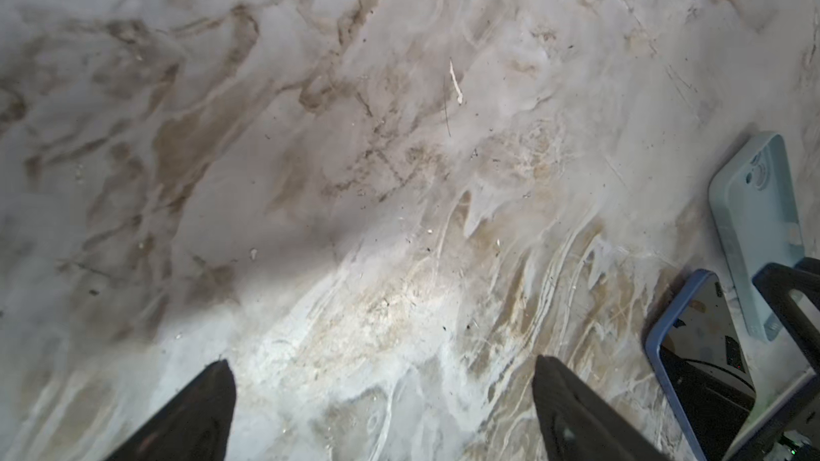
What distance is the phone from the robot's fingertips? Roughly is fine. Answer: 25 cm.
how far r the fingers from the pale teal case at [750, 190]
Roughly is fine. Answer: 32 cm.
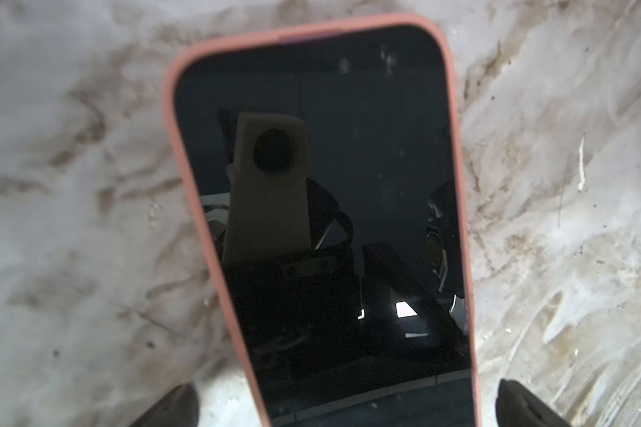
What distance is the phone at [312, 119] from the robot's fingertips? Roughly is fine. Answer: 8 cm.
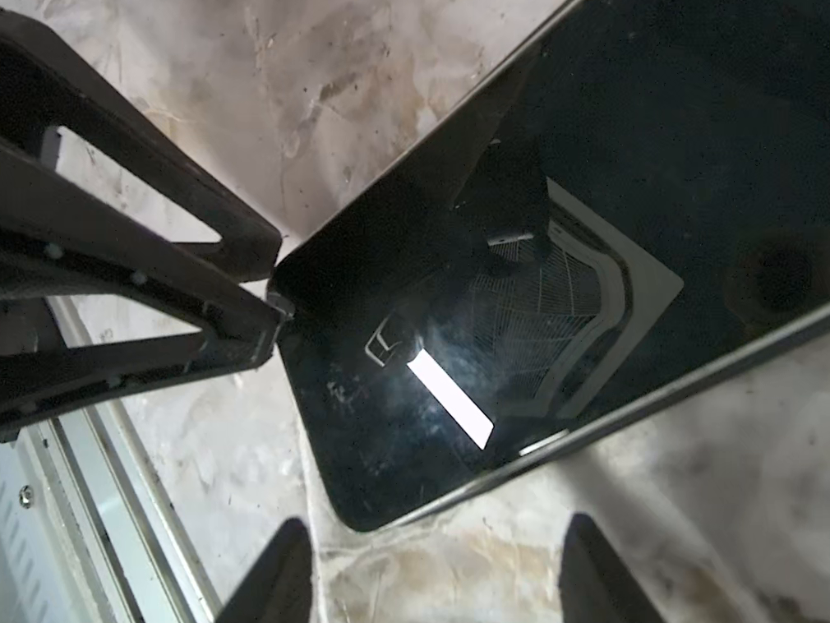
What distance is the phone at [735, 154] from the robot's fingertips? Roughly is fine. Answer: 9 cm.
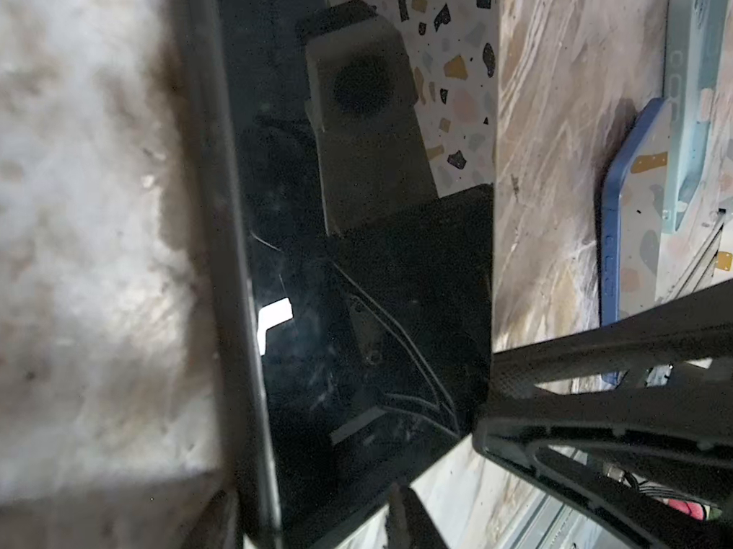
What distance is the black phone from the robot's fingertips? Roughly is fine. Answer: 5 cm.
